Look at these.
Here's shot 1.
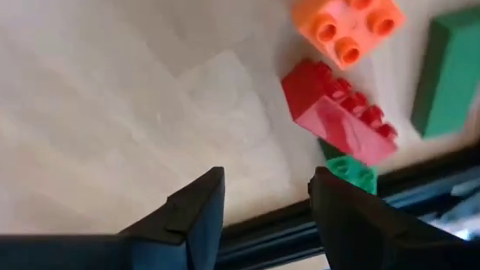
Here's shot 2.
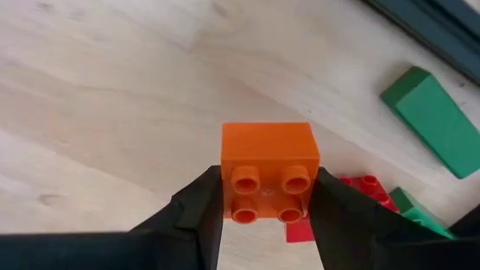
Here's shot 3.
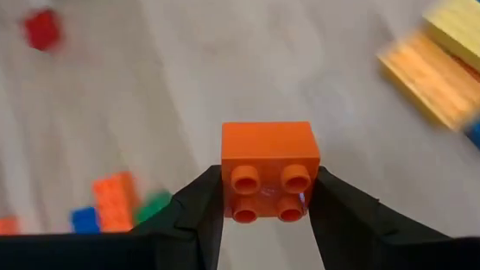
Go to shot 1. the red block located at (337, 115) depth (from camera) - 13.1 cm.
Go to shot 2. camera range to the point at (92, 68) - 14.5 cm.
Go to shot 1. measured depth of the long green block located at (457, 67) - 13.6 cm.
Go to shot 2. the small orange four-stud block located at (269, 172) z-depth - 9.1 cm.
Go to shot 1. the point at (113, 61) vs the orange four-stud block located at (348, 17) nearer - The orange four-stud block located at (348, 17).
